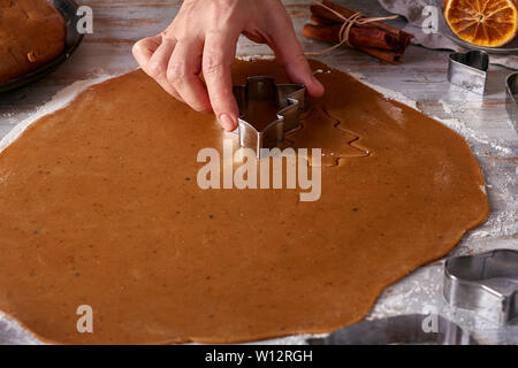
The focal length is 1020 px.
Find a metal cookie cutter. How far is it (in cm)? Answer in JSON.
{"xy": [398, 332], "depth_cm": 60.6}
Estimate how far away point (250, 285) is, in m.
0.63
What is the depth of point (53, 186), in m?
0.70
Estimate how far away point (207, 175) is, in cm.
70.4
